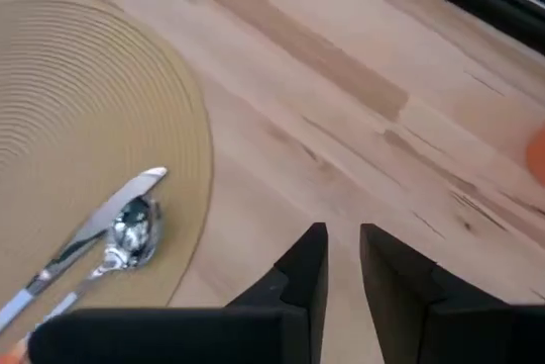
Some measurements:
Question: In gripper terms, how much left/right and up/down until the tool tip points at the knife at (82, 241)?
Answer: left by 19.1 cm, down by 7.4 cm

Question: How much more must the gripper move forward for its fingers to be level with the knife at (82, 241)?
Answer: 12.3 cm

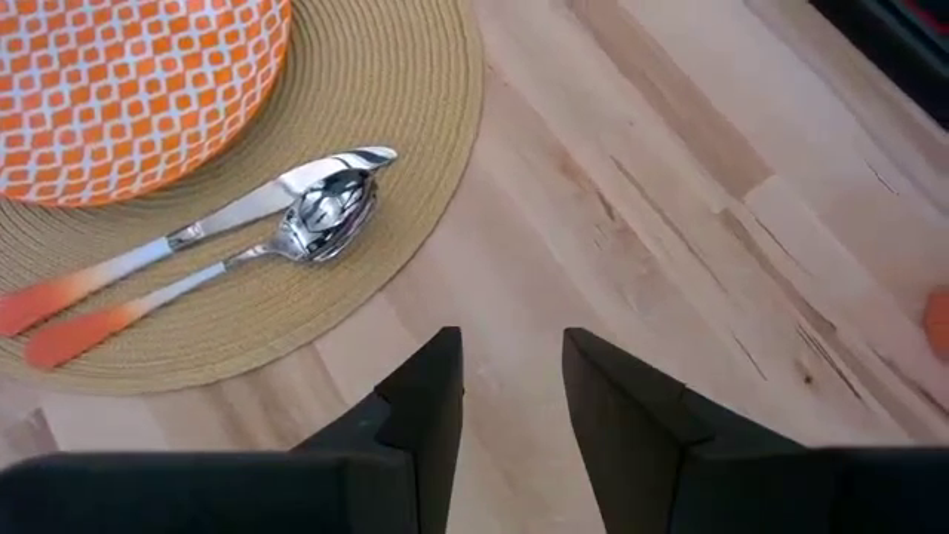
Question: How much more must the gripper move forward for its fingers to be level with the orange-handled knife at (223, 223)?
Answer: 15.5 cm

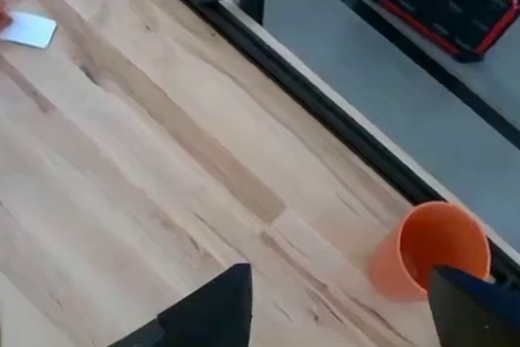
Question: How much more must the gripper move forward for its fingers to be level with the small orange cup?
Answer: 25.2 cm

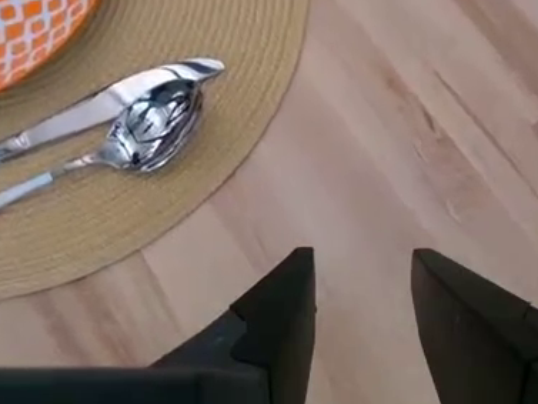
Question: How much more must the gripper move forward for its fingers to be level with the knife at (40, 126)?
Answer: 15.2 cm

